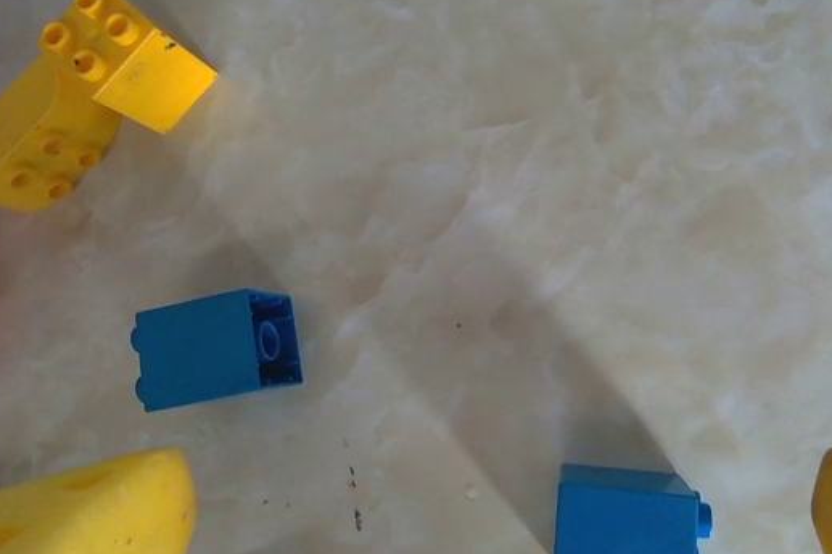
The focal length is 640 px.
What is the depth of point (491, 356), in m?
0.22
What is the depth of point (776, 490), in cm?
19.9
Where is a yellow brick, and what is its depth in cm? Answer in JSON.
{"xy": [90, 90], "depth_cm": 20.7}
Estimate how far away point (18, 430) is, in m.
0.23
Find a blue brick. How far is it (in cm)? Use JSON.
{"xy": [630, 541], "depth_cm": 17.2}
